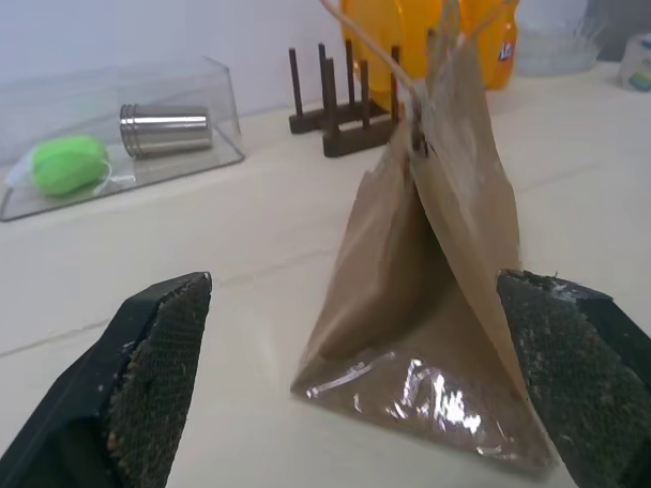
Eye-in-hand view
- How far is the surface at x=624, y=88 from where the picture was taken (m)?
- 0.546 metres, roughly.
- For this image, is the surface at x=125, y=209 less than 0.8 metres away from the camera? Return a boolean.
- true
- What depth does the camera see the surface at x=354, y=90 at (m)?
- Approximately 0.559 metres.
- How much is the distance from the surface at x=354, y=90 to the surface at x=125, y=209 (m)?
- That's roughly 0.327 metres.
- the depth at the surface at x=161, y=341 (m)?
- Somewhere near 0.074 metres.
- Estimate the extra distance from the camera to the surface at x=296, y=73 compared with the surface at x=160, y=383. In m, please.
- 0.441 metres, approximately.
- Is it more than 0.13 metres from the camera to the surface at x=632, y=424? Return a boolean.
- false
